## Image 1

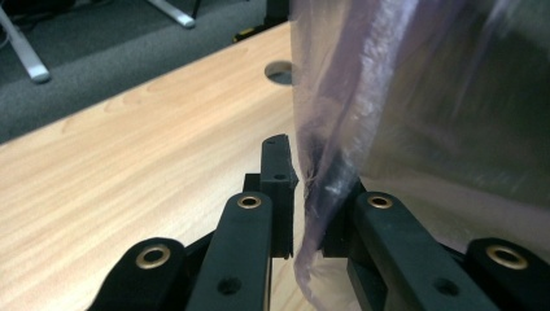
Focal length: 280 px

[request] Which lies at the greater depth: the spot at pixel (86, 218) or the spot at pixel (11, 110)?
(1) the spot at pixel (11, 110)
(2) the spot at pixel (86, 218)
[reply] 1
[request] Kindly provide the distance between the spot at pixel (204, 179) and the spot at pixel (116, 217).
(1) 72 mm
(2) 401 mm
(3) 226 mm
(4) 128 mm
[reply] 1
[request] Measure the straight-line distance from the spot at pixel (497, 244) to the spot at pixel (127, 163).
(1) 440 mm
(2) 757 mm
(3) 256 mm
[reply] 3
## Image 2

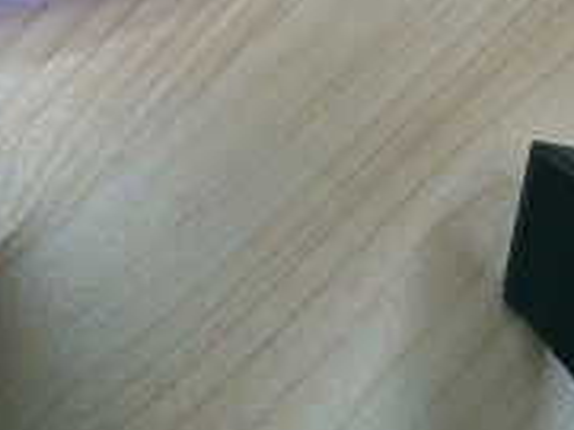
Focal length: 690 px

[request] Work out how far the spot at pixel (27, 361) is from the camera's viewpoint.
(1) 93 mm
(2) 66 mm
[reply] 1
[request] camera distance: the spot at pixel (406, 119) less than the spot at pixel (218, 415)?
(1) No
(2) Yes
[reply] 1
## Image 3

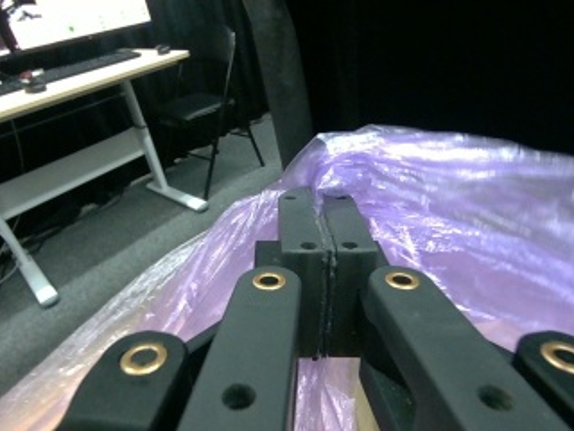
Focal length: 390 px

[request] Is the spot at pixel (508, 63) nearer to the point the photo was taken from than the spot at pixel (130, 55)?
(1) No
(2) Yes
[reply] 2
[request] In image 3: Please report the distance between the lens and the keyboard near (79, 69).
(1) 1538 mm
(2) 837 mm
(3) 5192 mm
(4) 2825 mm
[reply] 1
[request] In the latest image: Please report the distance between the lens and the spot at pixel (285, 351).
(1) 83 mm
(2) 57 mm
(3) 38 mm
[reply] 2
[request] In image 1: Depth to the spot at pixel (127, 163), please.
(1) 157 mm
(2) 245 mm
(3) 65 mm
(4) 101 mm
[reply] 2
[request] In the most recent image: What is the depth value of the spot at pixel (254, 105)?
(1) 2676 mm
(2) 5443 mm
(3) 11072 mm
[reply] 1
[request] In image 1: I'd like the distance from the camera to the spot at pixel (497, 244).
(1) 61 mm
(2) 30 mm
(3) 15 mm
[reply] 1
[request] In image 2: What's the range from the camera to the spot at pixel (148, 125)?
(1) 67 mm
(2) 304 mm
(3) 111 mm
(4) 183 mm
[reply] 3
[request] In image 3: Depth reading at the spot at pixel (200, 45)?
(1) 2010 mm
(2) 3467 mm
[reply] 1
